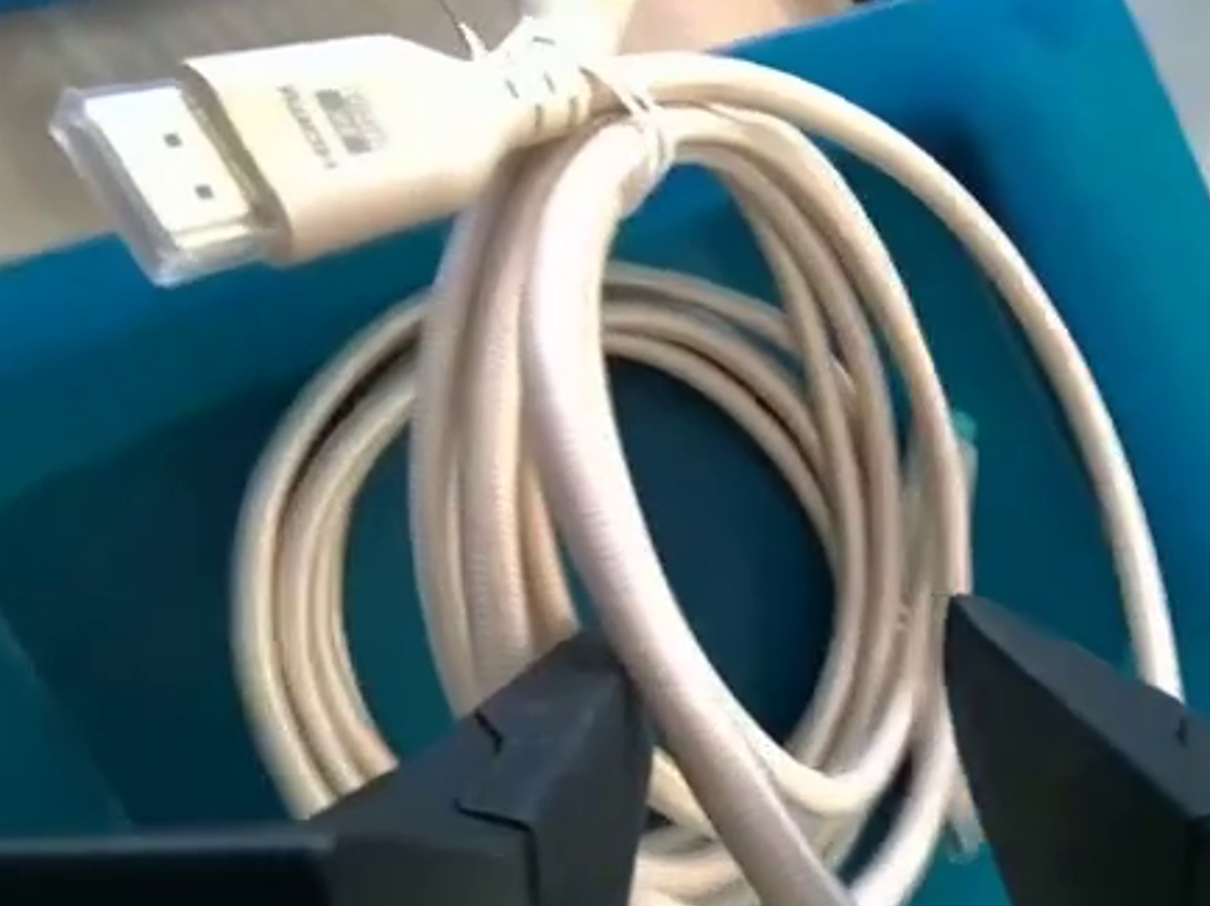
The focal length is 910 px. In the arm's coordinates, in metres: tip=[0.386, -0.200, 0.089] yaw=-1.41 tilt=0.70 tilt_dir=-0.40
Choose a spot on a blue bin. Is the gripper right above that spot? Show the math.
Blue bin: at (51, 394)
Where the gripper would land: (601, 643)
Gap right in the image ~ -0.100 m
Gap up in the image ~ 0.039 m
Image right, in the arm's axes = (cos(yaw), sin(yaw)) = (cos(-1.41), sin(-1.41)) = (0.160, -0.987)
Image up, in the arm's axes = (-sin(yaw), cos(yaw)) = (0.987, 0.160)
Move = gap right * image right + gap up * image up = -0.100 * (0.160, -0.987) + 0.039 * (0.987, 0.160) = (0.022, 0.105) m
Target = tip + move = (0.386, -0.200) + (0.022, 0.105) = (0.408, -0.095) m
Distance to move = sqrt(0.022**2 + 0.105**2) = 0.107 m
Lined up (within 0.02 m)? 0.107 >= 0.02, so no
